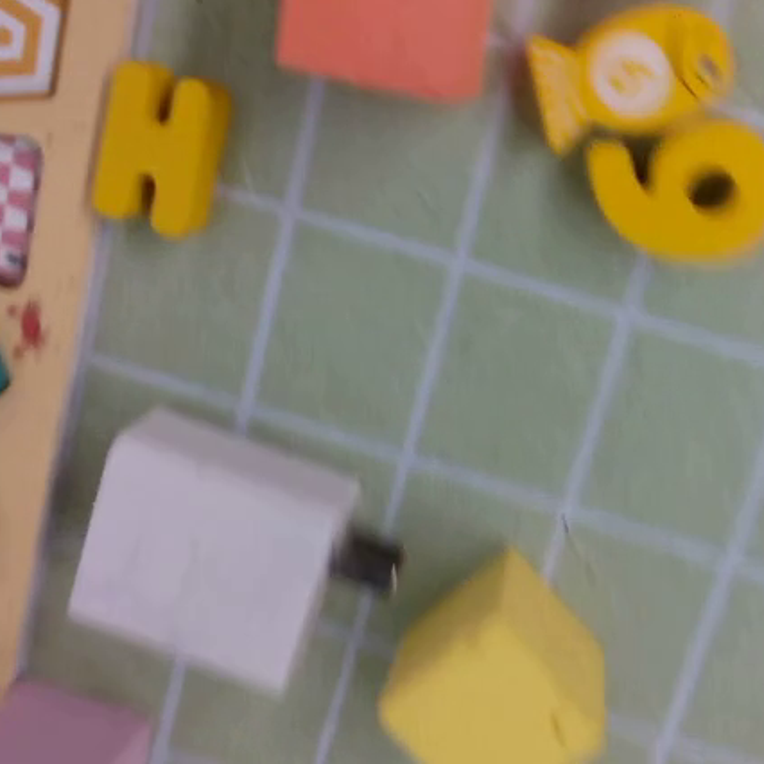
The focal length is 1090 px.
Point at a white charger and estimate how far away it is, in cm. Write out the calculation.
Pixel: (210, 567)
Edges: (197, 664), (277, 451)
Apparent size = √((277 - 197)² + (664 - 451)²) = 228 px
Physical size ≈ 5.1 cm
Depth = focal length × physical size / apparent size = 1090 × 5.1 / 228 = 24.4 cm
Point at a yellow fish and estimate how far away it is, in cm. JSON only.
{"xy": [630, 72], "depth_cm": 21.8}
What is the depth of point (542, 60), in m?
0.22
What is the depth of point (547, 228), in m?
0.24
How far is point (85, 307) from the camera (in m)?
0.25
